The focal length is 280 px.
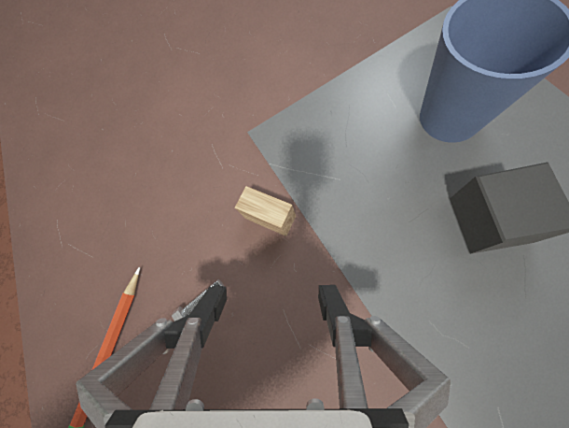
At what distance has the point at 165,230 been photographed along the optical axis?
9.68 inches

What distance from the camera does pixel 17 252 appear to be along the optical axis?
0.261m

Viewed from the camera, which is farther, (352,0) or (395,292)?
(352,0)

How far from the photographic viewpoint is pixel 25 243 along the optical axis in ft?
0.862

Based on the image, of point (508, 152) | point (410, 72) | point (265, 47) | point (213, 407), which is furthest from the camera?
point (265, 47)

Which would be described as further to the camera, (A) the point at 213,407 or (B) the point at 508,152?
(B) the point at 508,152

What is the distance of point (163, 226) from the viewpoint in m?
0.247

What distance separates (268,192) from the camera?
0.794 ft

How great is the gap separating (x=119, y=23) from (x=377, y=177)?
1.149 ft

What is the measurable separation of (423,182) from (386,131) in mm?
54

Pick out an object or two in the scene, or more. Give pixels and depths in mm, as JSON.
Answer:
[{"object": "cup", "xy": [496, 46], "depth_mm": 197}, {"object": "bolt", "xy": [189, 306], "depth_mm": 213}, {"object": "pencil", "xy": [105, 349], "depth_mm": 213}, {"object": "block", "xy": [266, 210], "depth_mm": 208}]

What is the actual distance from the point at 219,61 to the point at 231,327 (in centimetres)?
25.9

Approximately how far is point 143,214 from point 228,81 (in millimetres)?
154

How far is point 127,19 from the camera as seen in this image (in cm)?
33.6

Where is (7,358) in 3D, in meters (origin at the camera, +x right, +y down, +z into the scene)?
(-0.933, 0.486, 0.951)

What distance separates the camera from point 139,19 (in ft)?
1.092

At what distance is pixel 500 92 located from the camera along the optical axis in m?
0.164

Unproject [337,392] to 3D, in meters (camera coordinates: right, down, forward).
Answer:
(0.036, 0.120, 0.191)
